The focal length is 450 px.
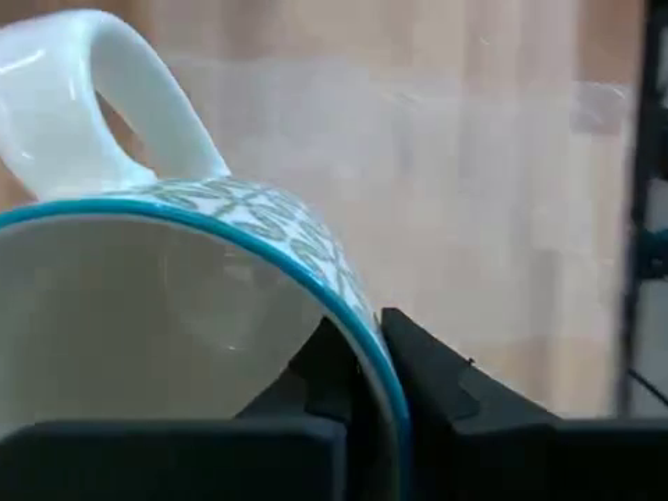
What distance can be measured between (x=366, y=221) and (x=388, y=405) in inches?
10.53

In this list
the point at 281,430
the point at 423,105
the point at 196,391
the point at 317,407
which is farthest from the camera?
the point at 423,105

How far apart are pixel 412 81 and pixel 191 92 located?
0.158 meters

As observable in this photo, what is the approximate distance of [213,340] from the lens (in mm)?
126

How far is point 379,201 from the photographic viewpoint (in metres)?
0.333

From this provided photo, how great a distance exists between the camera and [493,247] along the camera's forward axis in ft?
1.129

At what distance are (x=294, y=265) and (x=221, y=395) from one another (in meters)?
0.076

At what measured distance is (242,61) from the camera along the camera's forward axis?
0.315 metres

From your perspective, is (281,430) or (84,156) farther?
(84,156)

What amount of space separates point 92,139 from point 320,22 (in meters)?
0.278

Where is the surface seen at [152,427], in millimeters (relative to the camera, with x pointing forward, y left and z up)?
(34, 14, -14)

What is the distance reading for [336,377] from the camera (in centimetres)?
7.0

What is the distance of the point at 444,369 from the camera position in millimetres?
73

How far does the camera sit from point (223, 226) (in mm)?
64

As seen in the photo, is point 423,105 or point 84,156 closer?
point 84,156

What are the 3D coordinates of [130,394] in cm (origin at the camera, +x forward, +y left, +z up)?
(11.3, 5.2, -3.7)

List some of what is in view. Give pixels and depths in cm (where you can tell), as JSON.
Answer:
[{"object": "mug", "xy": [199, 221], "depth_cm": 6.4}, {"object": "handle", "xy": [88, 96]}]

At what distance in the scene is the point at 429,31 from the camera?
0.327 meters
